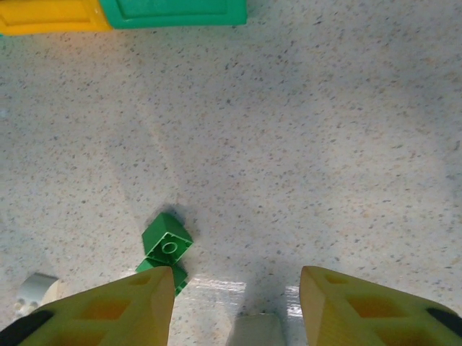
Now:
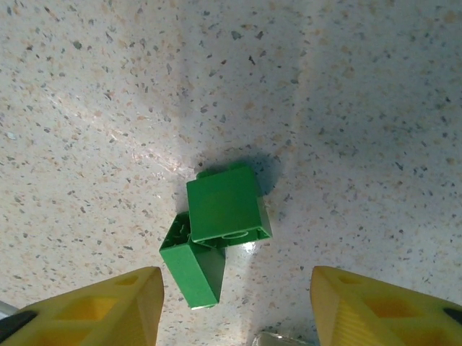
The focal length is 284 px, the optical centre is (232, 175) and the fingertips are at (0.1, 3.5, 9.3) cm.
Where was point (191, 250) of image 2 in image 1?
[149, 263]
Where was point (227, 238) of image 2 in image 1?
[170, 253]
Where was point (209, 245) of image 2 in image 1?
[161, 260]
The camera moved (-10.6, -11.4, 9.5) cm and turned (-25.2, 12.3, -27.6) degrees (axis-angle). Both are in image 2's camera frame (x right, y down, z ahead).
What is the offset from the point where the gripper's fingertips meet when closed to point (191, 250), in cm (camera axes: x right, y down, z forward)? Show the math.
Match in image 1: (149, 263)
Lens distortion: small
With the camera's turn undone = (149, 263) rotated by (25.2, -12.3, 27.6) degrees = (75, 73)
Disparity in y = 73 - 250 = -177 px
Pixels from centre = 73 - 175 = -102 px
Depth = (focal length × move down - pixels from centre × move ahead) / disparity = (284 × (-11.4) - (-102) × 9.5) / (-177) = (-3237.6 - (-969)) / (-177) = -2268.6 / (-177) = 12.8 cm
Right of the camera = (x - centre x) × depth / focal length = (191 - 232) × 12.8 / 284 = -1.8 cm
Down from the camera = (y - centre y) × depth / focal length = (250 - 175) × 12.8 / 284 = 3.4 cm
From the fingertips = (right, down, depth) - fingertips = (-1.8, 3.4, 12.8) - (0.1, 3.5, 9.3) = (-1.9, -0.1, 3.5) cm
If I closed now, would that point be between the fingertips? no
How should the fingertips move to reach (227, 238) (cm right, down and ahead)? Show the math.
Match in image 1: (170, 253)
Lens distortion: small
With the camera's turn undone = (170, 253) rotated by (25.2, -12.3, 27.6) degrees = (102, 75)
Disparity in y = 75 - 238 = -163 px
Pixels from centre = 75 - 175 = -100 px
Depth = (focal length × move down - pixels from centre × move ahead) / disparity = (284 × (-11.4) - (-100) × 9.5) / (-163) = (-3237.6 - (-950)) / (-163) = -2287.6 / (-163) = 14.0 cm
Right of the camera = (x - centre x) × depth / focal length = (227 - 232) × 14.0 / 284 = -0.2 cm
Down from the camera = (y - centre y) × depth / focal length = (238 - 175) × 14.0 / 284 = 3.1 cm
From the fingertips = (right, down, depth) - fingertips = (-0.2, 3.1, 14.0) - (0.1, 3.5, 9.3) = (-0.3, -0.4, 4.7) cm
If I closed now, would that point be between the fingertips? no
